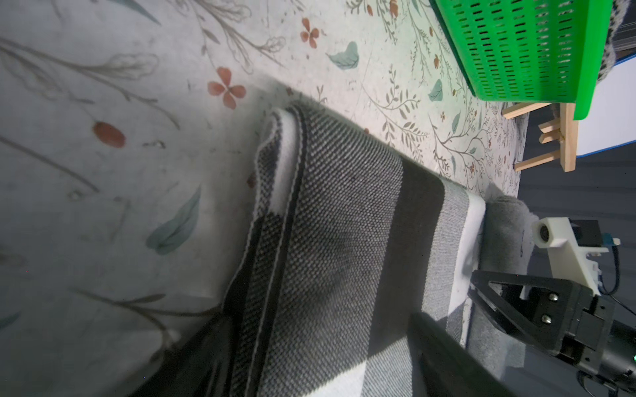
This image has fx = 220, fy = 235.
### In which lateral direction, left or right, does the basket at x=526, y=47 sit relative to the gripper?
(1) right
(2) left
(1)

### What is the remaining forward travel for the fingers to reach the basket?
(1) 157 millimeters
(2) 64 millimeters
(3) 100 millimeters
(1)

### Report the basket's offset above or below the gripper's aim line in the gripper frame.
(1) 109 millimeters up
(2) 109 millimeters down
(1)

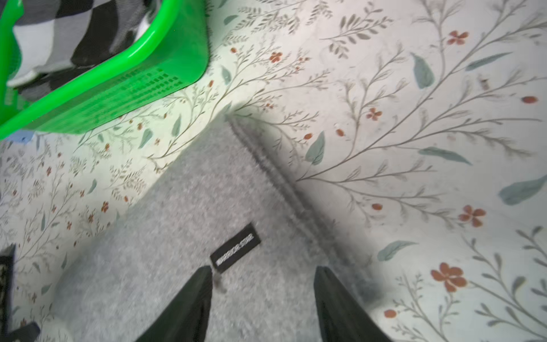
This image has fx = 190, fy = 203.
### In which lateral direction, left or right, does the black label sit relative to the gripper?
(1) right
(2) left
(2)

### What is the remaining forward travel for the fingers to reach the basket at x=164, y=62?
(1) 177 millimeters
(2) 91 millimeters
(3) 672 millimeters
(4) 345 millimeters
(1)

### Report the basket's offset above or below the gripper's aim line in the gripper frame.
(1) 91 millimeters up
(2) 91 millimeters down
(1)

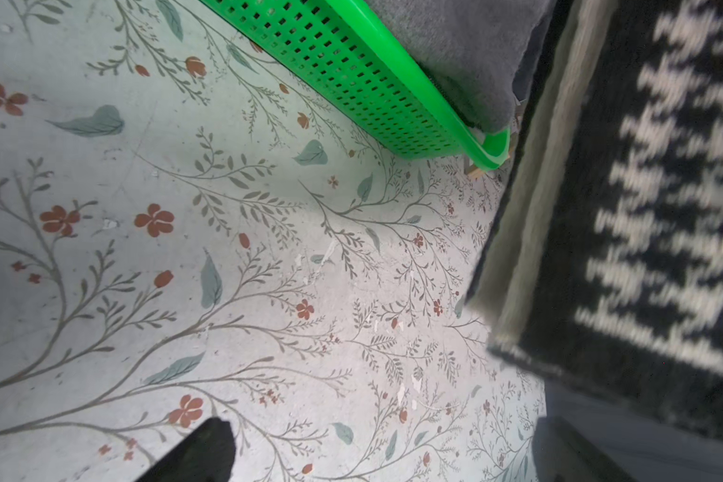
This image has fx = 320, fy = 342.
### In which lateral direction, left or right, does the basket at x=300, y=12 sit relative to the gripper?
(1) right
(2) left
(2)

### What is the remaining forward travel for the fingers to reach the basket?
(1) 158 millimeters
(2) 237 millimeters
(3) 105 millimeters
(1)

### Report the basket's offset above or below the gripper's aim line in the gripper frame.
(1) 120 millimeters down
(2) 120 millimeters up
(2)

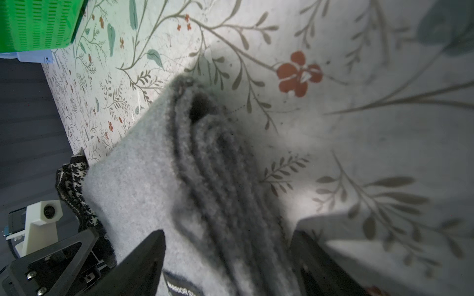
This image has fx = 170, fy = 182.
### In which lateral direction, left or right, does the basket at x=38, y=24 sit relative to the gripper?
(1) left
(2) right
(1)

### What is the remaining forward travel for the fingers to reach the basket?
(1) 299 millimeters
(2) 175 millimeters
(2)

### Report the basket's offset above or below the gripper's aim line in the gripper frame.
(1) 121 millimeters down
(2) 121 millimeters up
(2)

